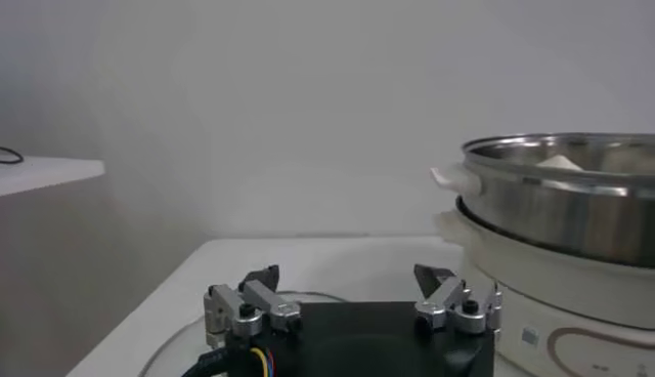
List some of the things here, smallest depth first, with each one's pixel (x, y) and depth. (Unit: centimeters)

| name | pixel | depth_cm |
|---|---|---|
| stainless steel steamer pot | [581, 195] | 26.5 |
| white electric cooker | [565, 316] | 29.5 |

